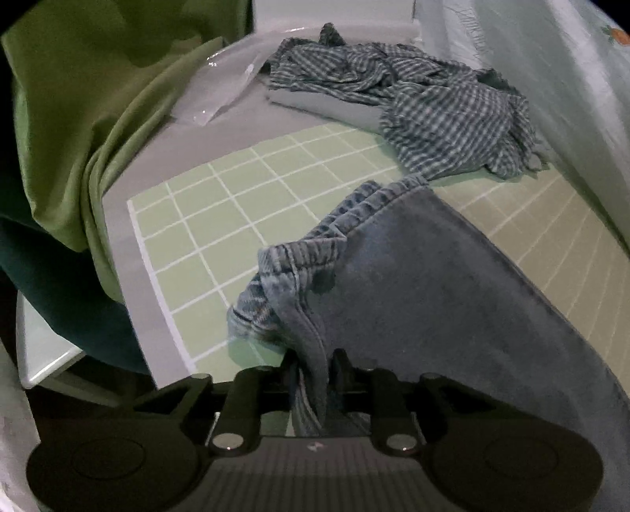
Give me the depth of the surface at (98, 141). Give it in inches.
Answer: From the viewpoint of this photo, the surface at (98, 141) is 10.1 in away.
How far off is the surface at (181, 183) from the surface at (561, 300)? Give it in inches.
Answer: A straight line from the surface at (561, 300) to the surface at (181, 183) would be 15.2 in long.
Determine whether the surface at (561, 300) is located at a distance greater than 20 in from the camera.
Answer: no
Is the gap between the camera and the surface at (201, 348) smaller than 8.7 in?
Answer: yes
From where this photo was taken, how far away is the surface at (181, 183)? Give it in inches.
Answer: The distance from the camera to the surface at (181, 183) is 9.4 in.
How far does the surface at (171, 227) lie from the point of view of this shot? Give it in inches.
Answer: The distance between the lens and the surface at (171, 227) is 8.4 in.
